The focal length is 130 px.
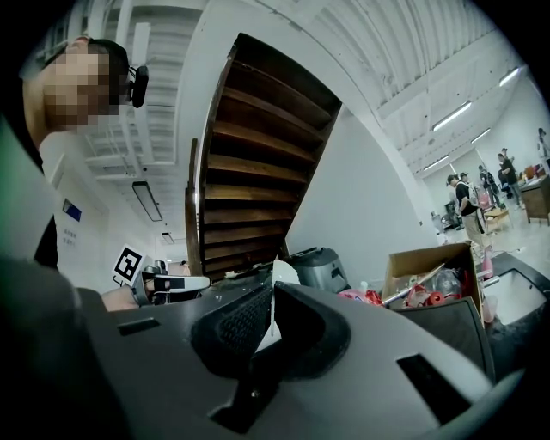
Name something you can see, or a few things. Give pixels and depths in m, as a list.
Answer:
- scoop (280, 273): 0.122 m

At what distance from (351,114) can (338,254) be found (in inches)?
64.94

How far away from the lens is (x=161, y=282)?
0.176m

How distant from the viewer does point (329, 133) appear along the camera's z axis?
1286 millimetres

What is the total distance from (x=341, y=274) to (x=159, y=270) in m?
1.359

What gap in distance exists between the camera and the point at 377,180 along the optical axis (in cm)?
103.9

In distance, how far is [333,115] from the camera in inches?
46.48

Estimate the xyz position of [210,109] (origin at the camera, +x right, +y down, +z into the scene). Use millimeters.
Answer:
(-491, -854, 769)

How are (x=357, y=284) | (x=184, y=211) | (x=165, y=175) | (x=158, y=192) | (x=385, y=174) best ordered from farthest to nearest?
(x=184, y=211)
(x=158, y=192)
(x=165, y=175)
(x=357, y=284)
(x=385, y=174)

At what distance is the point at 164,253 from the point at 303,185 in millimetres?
4825

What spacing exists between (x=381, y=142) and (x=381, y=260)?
52.24 inches

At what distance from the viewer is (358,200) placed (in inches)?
47.21

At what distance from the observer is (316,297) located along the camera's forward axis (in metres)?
0.072

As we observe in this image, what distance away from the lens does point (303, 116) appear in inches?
44.73

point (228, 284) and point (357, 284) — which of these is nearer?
point (228, 284)

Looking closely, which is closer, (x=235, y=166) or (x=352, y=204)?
(x=235, y=166)

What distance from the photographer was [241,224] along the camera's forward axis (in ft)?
5.172

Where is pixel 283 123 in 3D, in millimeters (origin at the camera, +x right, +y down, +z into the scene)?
(92, -885, 1033)
